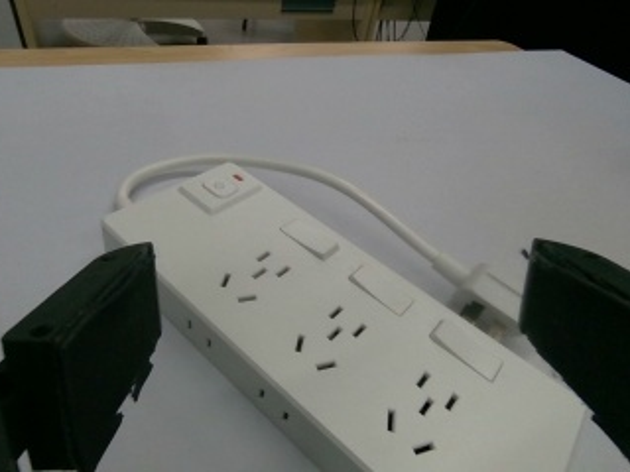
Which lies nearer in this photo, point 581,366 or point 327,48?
point 581,366

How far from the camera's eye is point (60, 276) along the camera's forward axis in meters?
0.202

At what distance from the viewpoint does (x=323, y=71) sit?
1.471 ft

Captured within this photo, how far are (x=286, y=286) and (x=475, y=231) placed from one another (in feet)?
0.509

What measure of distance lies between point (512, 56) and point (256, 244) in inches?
22.00

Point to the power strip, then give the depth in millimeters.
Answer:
(339, 333), 178 millimeters

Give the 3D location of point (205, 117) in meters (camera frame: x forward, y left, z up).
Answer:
(0.336, 0.087, 0.095)

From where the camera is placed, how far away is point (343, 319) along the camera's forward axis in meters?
0.183

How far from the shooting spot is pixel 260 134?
330 mm

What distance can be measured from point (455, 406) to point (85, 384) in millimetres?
138

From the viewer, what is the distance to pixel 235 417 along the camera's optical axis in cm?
16.8

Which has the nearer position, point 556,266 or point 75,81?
point 556,266

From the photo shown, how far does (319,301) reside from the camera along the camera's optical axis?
188mm

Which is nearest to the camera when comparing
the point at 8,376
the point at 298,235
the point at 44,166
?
the point at 8,376

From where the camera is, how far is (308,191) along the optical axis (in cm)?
28.7

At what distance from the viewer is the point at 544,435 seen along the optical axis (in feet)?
0.523

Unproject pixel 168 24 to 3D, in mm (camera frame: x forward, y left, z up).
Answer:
(1880, 661, 951)
